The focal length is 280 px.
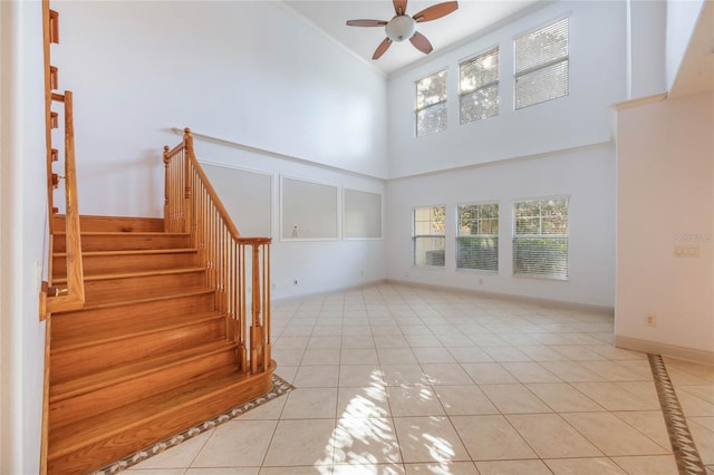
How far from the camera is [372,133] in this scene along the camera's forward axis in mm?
7004

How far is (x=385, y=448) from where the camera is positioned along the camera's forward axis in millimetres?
1725

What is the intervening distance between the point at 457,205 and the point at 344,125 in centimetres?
309

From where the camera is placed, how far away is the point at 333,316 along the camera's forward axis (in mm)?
4449

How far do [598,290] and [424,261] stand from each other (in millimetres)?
3210

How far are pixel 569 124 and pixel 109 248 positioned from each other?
670 centimetres

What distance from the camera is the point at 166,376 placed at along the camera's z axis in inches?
78.9

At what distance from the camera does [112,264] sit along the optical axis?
2.49m

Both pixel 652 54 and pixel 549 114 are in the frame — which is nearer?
pixel 652 54

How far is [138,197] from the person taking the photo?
3.58m

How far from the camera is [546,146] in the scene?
5047 mm

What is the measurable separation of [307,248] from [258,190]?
1451 mm

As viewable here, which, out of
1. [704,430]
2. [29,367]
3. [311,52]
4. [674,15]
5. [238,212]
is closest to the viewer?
[29,367]

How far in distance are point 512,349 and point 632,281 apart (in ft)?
4.78

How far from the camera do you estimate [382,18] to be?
5.37 metres

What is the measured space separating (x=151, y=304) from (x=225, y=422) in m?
1.08

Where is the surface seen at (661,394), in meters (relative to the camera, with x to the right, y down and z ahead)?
(2.42, 1.25, 2.25)

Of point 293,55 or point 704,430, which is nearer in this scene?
point 704,430

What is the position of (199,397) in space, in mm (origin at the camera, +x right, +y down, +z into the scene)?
(-1082, 1097, 1937)

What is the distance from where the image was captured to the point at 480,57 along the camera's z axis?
233 inches

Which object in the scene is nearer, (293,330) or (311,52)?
(293,330)

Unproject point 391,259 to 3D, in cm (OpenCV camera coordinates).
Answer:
(89, 57, 736)

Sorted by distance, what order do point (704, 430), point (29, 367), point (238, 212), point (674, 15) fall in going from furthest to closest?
point (238, 212) → point (674, 15) → point (704, 430) → point (29, 367)
